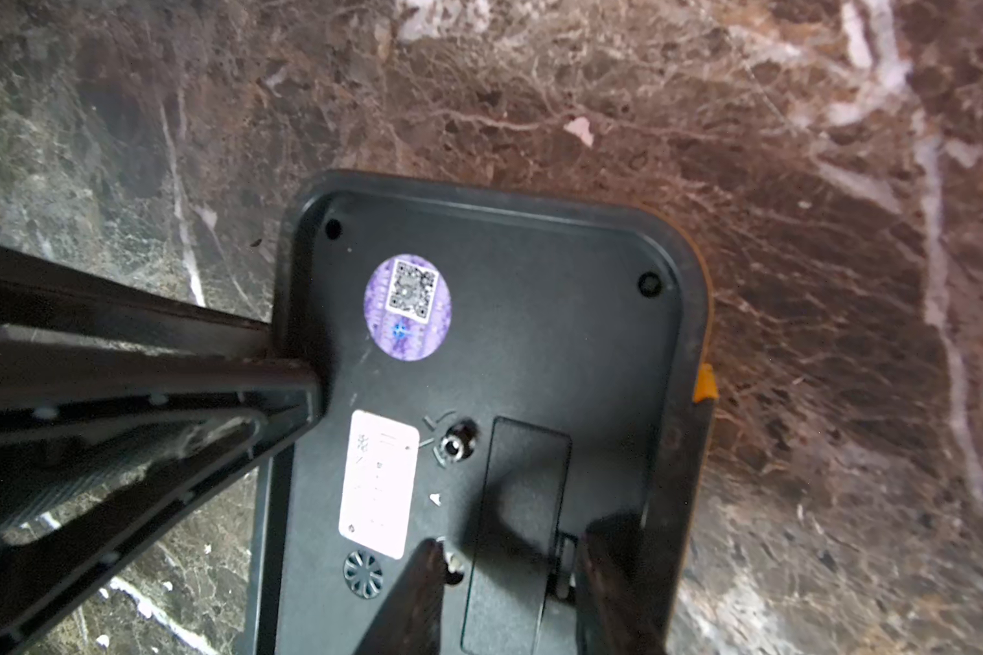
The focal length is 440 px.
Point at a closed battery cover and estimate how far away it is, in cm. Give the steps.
Location: (515, 515)
Edge pixels: (477, 542), (552, 554)
Size in pixels = √((552 − 477)² + (554 − 542)²) = 76 px
Actual size ≈ 1.7 cm
Distance from the camera = focal length × actual size ÷ size in pixels = 440 × 1.7 ÷ 76 = 9.8 cm
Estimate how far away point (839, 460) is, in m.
0.110
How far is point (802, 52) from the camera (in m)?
0.106
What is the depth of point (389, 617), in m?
0.070
